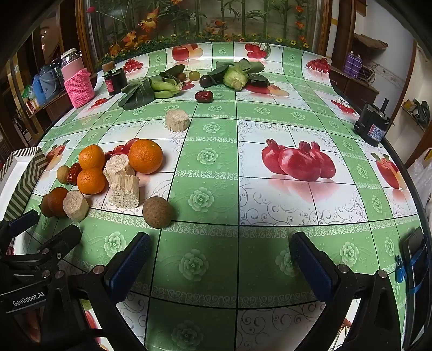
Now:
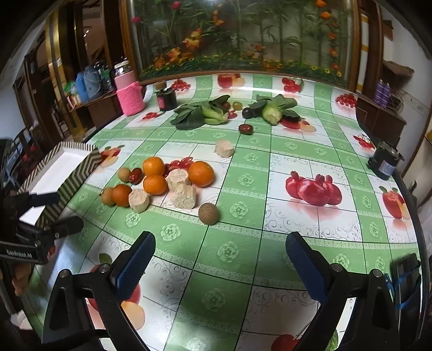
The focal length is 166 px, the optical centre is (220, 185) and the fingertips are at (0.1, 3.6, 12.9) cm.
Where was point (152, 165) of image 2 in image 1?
[88, 156]
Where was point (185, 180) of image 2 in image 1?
[125, 168]
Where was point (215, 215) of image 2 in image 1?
[167, 213]
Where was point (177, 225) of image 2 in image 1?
[121, 233]
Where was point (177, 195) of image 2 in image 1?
[113, 191]
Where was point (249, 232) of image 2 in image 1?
[219, 232]
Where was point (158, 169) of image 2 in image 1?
[95, 159]
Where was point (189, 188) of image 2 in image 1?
[128, 178]
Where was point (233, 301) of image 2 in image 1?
[214, 334]
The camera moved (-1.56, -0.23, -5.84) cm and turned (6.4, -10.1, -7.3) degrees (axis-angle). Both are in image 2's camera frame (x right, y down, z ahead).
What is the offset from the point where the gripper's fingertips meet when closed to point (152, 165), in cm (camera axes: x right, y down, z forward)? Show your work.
Match in image 1: (88, 156)
Lens distortion: too large to triangulate
Depth by eye ≈ 21.4 cm
Right of the camera ≈ -9.3 cm
Down from the camera ≈ -2.8 cm
Offset = (right, down, depth) - fingertips = (-9.3, -2.8, 21.4) - (0.1, 3.6, 12.9) = (-9.4, -6.4, 8.5) cm
Would the fingertips close on that exact spot? no
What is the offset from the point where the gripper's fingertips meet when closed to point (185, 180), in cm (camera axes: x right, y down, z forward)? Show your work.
Match in image 1: (125, 168)
Lens distortion: too large to triangulate
Depth by eye ≈ 20.3 cm
Right of the camera = (x - centre x) × depth / focal length = (185 - 220) × 20.3 / 166 = -4.3 cm
Down from the camera = (y - centre y) × depth / focal length = (180 - 185) × 20.3 / 166 = -0.6 cm
Offset = (right, down, depth) - fingertips = (-4.3, -0.6, 20.3) - (0.1, 3.6, 12.9) = (-4.4, -4.2, 7.4) cm
Would the fingertips close on that exact spot? no
